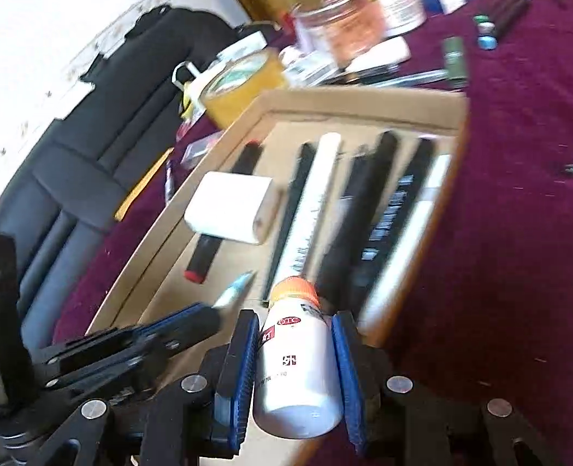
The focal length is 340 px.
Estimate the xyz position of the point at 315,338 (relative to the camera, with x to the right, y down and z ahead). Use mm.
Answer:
(9, 33, 100)

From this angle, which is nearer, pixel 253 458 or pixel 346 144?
pixel 253 458

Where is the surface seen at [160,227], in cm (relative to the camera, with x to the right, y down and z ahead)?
(-10.9, -0.4, 27.7)

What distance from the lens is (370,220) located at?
0.195 meters

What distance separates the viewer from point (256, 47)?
1017 millimetres

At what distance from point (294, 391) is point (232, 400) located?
0.018 meters

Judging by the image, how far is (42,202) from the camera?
0.924 m

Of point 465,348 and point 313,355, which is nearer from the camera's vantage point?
point 313,355

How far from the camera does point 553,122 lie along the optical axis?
17.9 centimetres

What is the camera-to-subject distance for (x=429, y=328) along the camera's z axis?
15.8 centimetres

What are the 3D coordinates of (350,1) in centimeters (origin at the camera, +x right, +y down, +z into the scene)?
(6.2, -22.9, 27.0)

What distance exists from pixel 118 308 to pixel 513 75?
400 mm

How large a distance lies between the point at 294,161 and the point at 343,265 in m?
0.130

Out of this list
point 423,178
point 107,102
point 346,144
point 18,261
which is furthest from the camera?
point 107,102

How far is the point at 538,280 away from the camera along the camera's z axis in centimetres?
13.9

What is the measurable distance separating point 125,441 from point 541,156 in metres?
0.257

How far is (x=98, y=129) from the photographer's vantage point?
1.015 metres

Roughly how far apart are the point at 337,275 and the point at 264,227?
8.0cm

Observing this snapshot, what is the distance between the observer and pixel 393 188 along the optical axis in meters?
0.207

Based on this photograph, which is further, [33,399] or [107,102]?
[107,102]

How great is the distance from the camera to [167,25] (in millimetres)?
1129

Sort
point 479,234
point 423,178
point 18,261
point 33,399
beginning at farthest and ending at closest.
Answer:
point 18,261 → point 423,178 → point 479,234 → point 33,399

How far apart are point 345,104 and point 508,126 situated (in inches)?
5.23
